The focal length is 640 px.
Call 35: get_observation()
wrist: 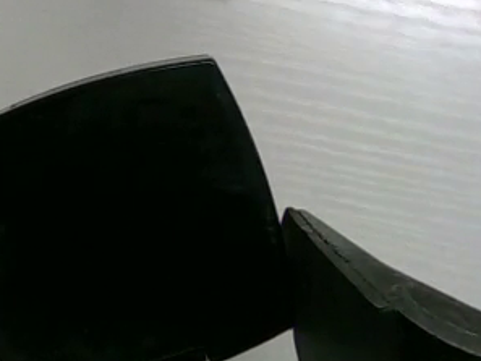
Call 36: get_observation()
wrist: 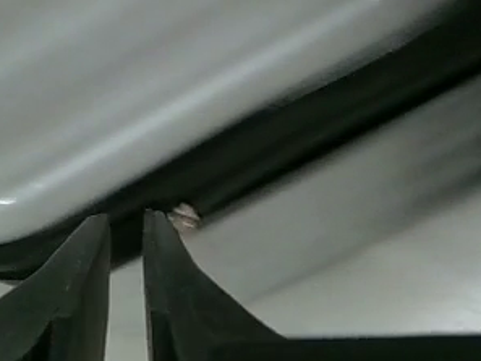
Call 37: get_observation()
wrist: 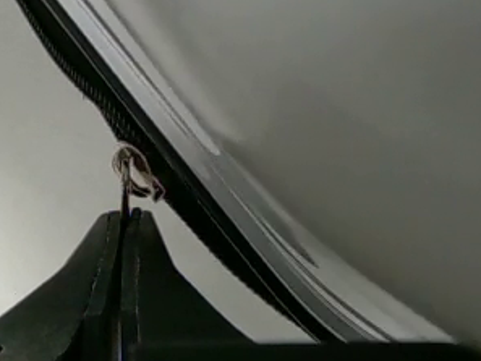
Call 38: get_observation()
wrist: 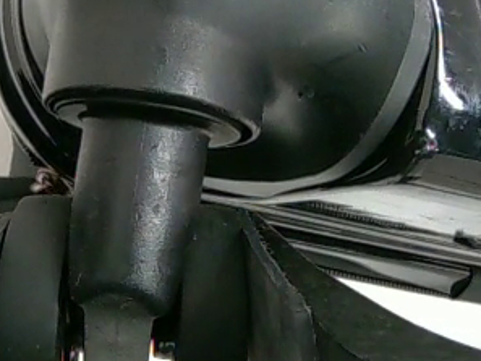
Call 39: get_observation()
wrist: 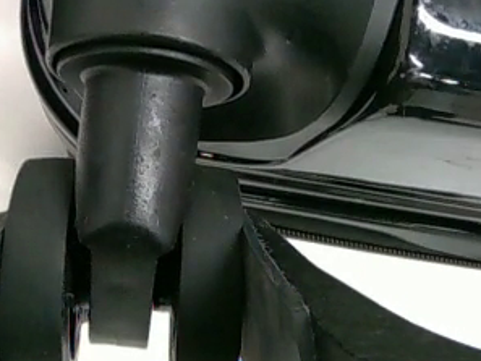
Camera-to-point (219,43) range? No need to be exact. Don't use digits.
Thirteen centimetres

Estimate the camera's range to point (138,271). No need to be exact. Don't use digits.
Thirteen centimetres

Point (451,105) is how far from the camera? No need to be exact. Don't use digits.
Sixteen centimetres

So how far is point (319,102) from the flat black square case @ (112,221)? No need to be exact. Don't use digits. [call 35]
Eleven centimetres

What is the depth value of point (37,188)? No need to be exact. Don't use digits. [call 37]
Twenty-eight centimetres

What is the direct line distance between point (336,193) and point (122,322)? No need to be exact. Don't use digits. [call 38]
Eight centimetres

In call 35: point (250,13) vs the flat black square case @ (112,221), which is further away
Point (250,13)

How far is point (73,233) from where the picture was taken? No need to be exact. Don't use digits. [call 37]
Twenty-seven centimetres

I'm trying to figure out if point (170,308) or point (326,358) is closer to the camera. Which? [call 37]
Point (326,358)

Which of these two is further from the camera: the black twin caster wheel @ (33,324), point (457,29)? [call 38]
Point (457,29)

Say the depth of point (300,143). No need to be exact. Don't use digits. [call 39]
Seventeen centimetres

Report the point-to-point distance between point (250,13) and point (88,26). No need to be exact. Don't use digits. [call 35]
Five centimetres

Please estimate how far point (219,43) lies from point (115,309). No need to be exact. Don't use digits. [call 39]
Six centimetres

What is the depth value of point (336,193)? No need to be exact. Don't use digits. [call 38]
Nineteen centimetres

